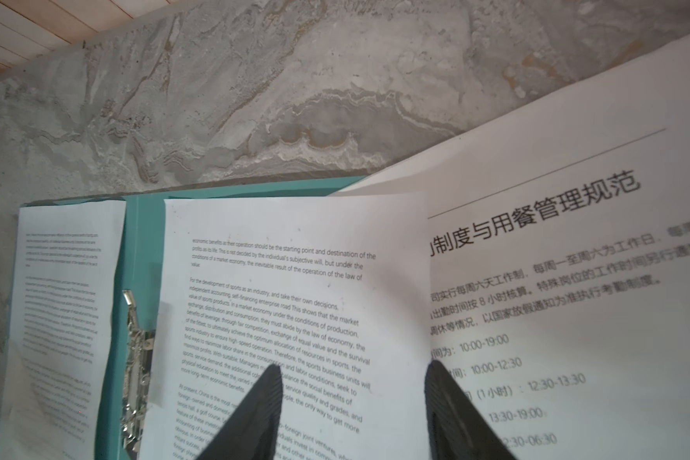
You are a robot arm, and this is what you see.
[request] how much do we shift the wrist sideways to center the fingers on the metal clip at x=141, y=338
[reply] 15.2 cm left
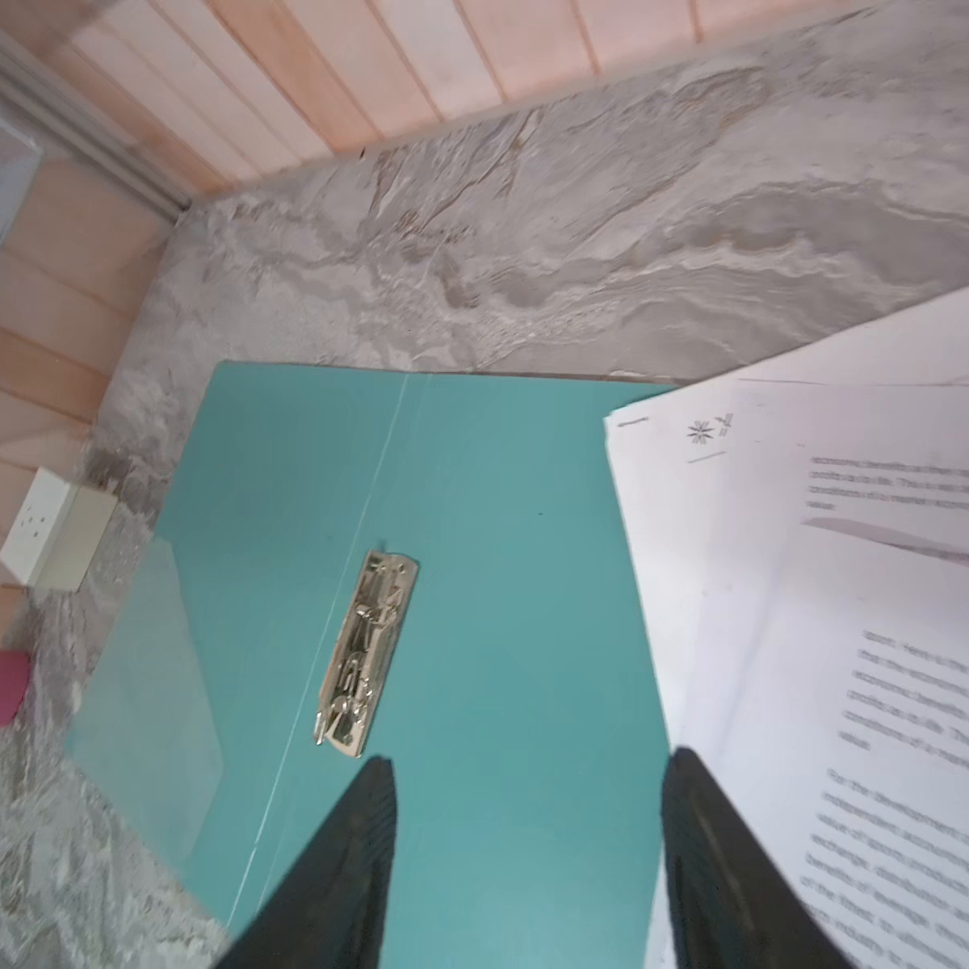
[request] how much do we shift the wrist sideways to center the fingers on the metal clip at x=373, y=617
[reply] 7.6 cm left
